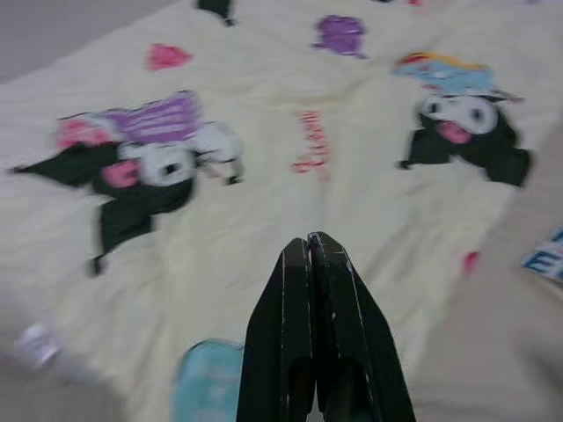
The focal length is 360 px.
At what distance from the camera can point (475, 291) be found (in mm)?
433

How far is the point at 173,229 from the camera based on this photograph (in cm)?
39.8

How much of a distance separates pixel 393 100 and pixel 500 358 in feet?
1.19

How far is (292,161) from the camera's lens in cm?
45.5

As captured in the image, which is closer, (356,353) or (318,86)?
(356,353)

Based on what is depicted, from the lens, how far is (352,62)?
595 mm

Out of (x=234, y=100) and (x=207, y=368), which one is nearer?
(x=207, y=368)

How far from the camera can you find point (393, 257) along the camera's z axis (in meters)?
0.39

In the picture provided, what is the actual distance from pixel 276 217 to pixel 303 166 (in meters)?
0.08

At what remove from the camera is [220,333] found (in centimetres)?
34.5

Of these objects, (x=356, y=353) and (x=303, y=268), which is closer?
(x=356, y=353)

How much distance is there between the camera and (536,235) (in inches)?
18.73

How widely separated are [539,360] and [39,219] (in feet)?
1.84

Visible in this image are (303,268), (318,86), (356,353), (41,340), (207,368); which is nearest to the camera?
(356,353)

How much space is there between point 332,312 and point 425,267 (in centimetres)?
35.3

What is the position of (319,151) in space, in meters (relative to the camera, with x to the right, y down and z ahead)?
(0.041, -0.081, 0.467)

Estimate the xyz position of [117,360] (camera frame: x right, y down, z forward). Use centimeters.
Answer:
(-15.7, 13.3, 33.3)

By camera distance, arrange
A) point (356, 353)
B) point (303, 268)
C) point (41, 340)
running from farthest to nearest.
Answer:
point (41, 340) > point (303, 268) > point (356, 353)

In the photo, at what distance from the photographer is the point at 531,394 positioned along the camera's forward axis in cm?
37.8

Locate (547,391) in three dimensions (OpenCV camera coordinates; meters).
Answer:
(0.268, 0.182, 0.379)

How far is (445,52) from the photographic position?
61.1 cm

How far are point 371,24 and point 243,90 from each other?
30.2cm

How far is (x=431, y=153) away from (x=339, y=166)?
12.9cm
